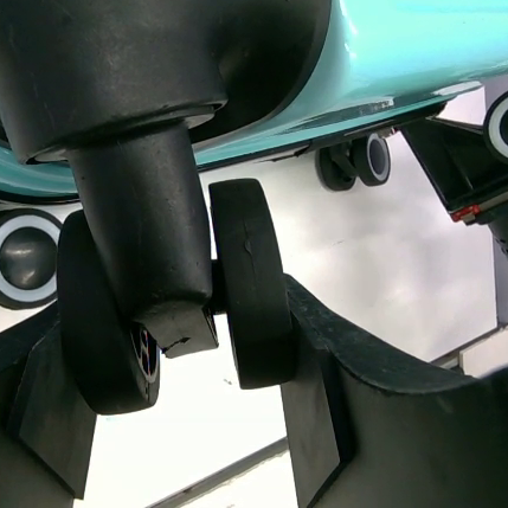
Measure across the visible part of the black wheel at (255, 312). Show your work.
True size ≈ 4.8 cm
Opposite edges: (232, 181), (269, 385)
Apparent size = √((269 - 232)² + (385 - 181)²) = 207 px
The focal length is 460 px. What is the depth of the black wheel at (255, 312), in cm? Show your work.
Depth = focal length × true size / apparent size = 460 × 4.8 / 207 = 10.7 cm
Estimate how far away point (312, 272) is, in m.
0.447
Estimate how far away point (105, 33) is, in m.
0.072
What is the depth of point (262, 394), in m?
0.406
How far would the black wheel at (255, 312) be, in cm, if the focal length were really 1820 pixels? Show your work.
Depth = focal length × true size / apparent size = 1820 × 4.8 / 207 = 42.2 cm
